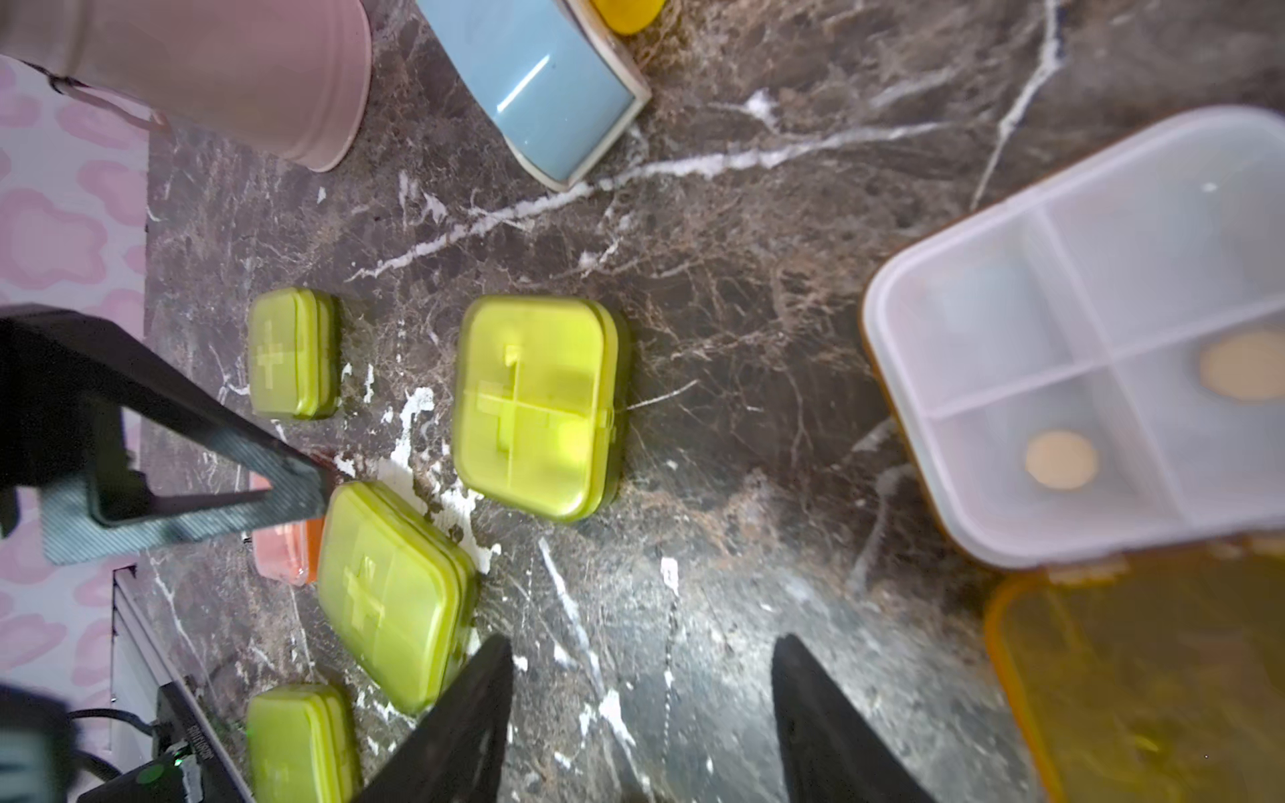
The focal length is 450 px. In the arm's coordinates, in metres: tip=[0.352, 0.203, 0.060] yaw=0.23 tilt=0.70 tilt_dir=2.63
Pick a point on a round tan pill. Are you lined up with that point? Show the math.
Round tan pill: pixel (1060, 459)
Where the gripper would land if lowered vertically: (728, 577)
Gap right in the image ≈ 0.072 m
Gap up in the image ≈ 0.042 m
Image right, in the arm's axes = (cos(yaw), sin(yaw)) = (cos(0.23), sin(0.23)) = (0.974, 0.228)
Image up, in the arm's axes = (-sin(yaw), cos(yaw)) = (-0.228, 0.974)
Move = gap right × image right + gap up × image up = 0.072 × (0.974, 0.228) + 0.042 × (-0.228, 0.974) = (0.061, 0.057) m
Target = tip + move = (0.352, 0.203) + (0.061, 0.057) = (0.413, 0.260) m
Distance to move = √(0.061² + 0.057²) = 0.083 m
Lined up (within 0.02 m)? 0.083 ≥ 0.02, so no
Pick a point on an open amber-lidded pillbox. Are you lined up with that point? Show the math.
Open amber-lidded pillbox: pixel (1085, 334)
Where the gripper would land if lowered vertically: (728, 577)
Gap right in the image ≈ 0.075 m
Gap up in the image ≈ 0.063 m
Image right, in the arm's axes = (cos(yaw), sin(yaw)) = (cos(0.23), sin(0.23)) = (0.974, 0.228)
Image up, in the arm's axes = (-sin(yaw), cos(yaw)) = (-0.228, 0.974)
Move = gap right × image right + gap up × image up = 0.075 × (0.974, 0.228) + 0.063 × (-0.228, 0.974) = (0.059, 0.078) m
Target = tip + move = (0.352, 0.203) + (0.059, 0.078) = (0.411, 0.281) m
Distance to move = √(0.059² + 0.078²) = 0.098 m
Lined up (within 0.02 m)? 0.098 ≥ 0.02, so no
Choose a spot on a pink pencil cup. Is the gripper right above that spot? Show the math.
Pink pencil cup: pixel (209, 70)
Where the gripper would land if lowered vertically: (728, 577)
Gap right in the image ≈ -0.222 m
Gap up in the image ≈ 0.185 m
Image right, in the arm's axes = (cos(yaw), sin(yaw)) = (cos(0.23), sin(0.23)) = (0.974, 0.228)
Image up, in the arm's axes = (-sin(yaw), cos(yaw)) = (-0.228, 0.974)
Move = gap right × image right + gap up × image up = -0.222 × (0.974, 0.228) + 0.185 × (-0.228, 0.974) = (-0.258, 0.130) m
Target = tip + move = (0.352, 0.203) + (-0.258, 0.130) = (0.094, 0.333) m
Distance to move = √((-0.258)² + 0.130²) = 0.289 m
Lined up (within 0.02 m)? 0.289 ≥ 0.02, so no
